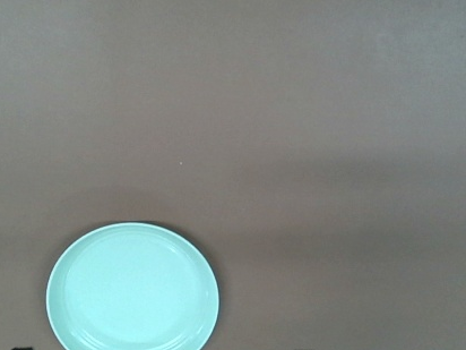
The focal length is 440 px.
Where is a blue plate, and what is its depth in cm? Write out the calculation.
Position in the image: (132, 298)
Edges: (46, 300), (217, 300)
Apparent span = 217 − 46 = 171 px
Physical span ≈ 19.5 cm
Depth = focal length × physical span ÷ apparent span = 440 × 19.5 ÷ 171 = 50.2 cm
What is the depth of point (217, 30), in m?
0.451
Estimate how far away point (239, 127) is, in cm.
47.8
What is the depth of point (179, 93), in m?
0.466
